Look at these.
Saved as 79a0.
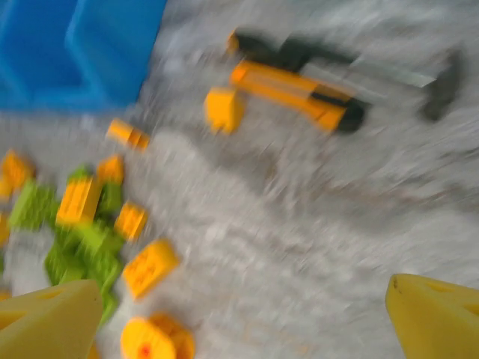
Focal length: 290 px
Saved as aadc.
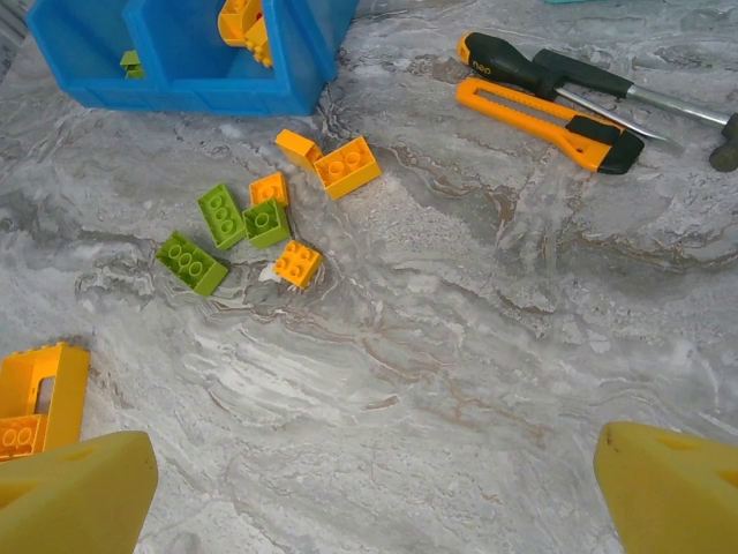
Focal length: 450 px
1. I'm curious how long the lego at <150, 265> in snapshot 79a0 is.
5.9 cm
